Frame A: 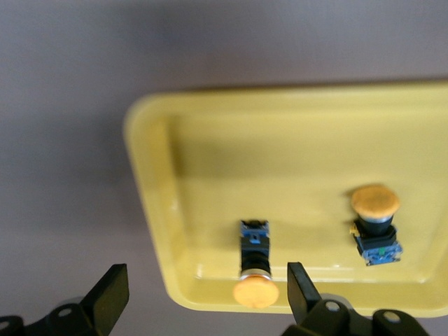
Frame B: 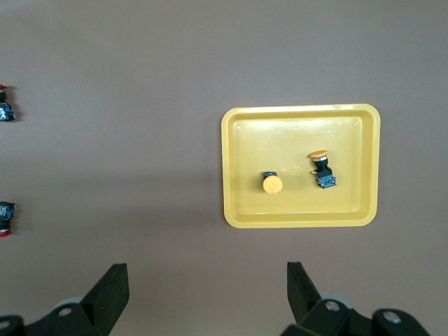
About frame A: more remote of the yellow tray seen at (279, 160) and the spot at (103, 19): yellow tray seen at (279, 160)
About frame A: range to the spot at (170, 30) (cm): 19.5
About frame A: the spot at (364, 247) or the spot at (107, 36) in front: spot at (107, 36)
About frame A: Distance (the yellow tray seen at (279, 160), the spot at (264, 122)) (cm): 3.9
